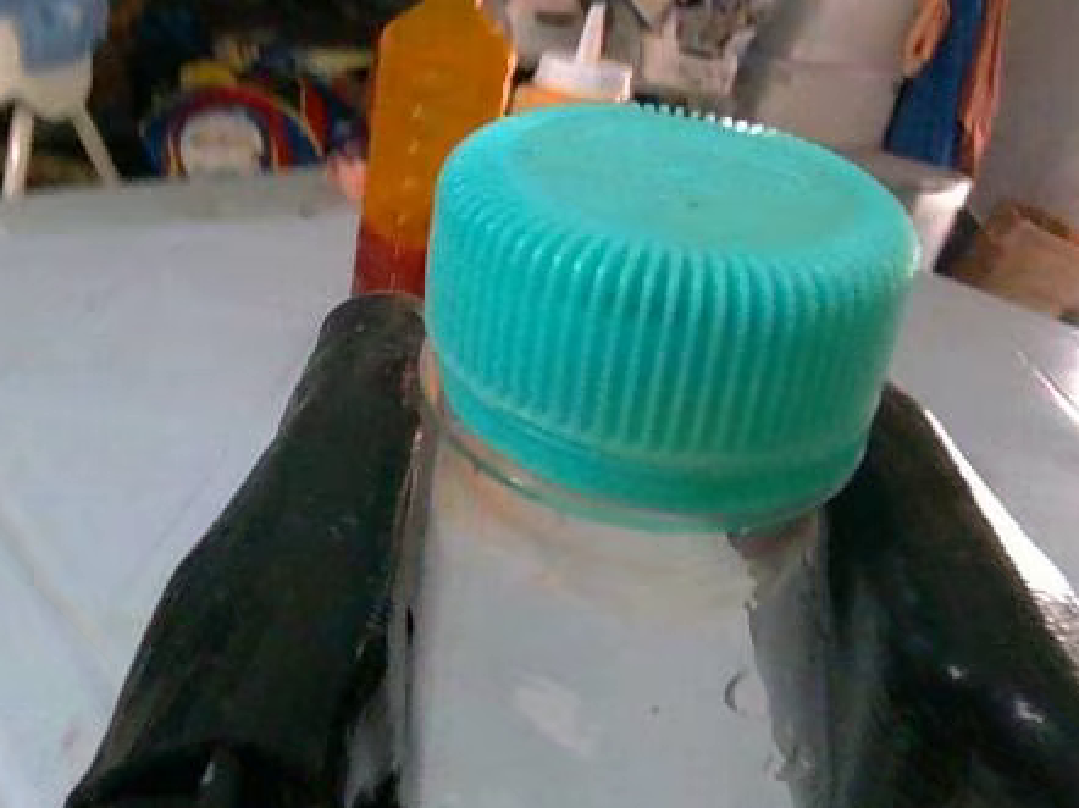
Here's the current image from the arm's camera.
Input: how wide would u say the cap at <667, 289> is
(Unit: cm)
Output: around 3.1 cm
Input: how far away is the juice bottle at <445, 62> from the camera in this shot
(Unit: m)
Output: around 0.444 m
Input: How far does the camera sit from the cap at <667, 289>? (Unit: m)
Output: around 0.058 m
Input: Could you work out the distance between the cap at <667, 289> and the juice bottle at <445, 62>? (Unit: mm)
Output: around 402 mm
